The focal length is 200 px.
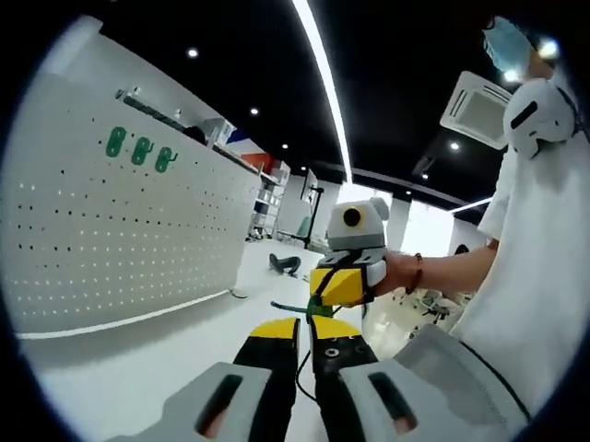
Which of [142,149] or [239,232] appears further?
[239,232]

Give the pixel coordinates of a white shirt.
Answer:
[544, 276]

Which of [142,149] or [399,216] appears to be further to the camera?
[399,216]

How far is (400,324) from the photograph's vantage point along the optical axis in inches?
96.16

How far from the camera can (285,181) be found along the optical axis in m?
5.18

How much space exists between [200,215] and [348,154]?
4026mm

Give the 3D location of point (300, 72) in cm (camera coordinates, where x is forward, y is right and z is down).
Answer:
(210.9, 0.8, -215.1)

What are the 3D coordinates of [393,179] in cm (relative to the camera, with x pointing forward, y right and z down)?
(468.7, 250.1, -125.0)

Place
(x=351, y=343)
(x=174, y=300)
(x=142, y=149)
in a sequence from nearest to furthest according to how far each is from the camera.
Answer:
1. (x=351, y=343)
2. (x=142, y=149)
3. (x=174, y=300)

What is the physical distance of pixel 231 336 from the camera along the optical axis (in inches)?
13.91

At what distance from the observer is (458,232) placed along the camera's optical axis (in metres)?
4.53

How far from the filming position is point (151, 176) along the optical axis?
0.25m

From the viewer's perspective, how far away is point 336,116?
2.39 meters

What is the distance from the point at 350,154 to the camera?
440.2 centimetres

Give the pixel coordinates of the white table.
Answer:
(138, 368)

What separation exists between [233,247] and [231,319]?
0.21 m

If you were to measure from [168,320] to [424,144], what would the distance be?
3952 millimetres

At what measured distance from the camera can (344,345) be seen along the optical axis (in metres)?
0.07

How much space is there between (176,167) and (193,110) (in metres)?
3.14

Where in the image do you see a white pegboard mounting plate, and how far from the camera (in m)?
[138,230], 0.248 m
